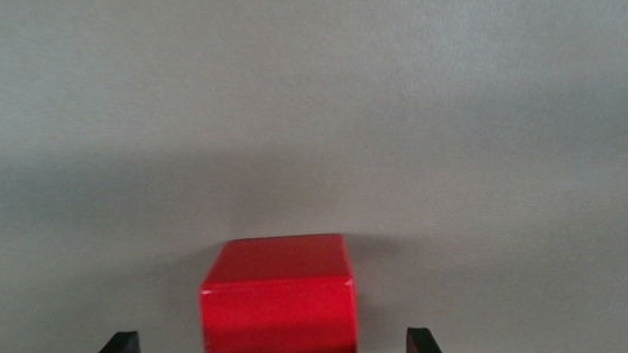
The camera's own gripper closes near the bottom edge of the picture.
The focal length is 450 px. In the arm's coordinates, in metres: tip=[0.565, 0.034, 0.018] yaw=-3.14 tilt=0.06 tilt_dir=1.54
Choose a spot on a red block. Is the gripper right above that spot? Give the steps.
Red block: at (275, 294)
Where the gripper would land: (276, 339)
Error right in the picture: about 0.002 m
Error up in the picture: about 0.026 m
Picture right, in the arm's axes = (cos(yaw), sin(yaw)) = (cos(-3.14), sin(-3.14)) = (-1.000, -0.002)
Picture up, in the arm's axes = (-sin(yaw), cos(yaw)) = (0.002, -1.000)
Move = error right * picture right + error up * picture up = 0.002 * (-1.000, -0.002) + 0.026 * (0.002, -1.000) = (-0.002, -0.026) m
Target = tip + move = (0.565, 0.034) + (-0.002, -0.026) = (0.563, 0.008) m
Length of the move = sqrt((-0.002)^2 + (-0.026)^2) = 0.026 m
Lined up (within 0.02 m)? 0.026 >= 0.02, so no
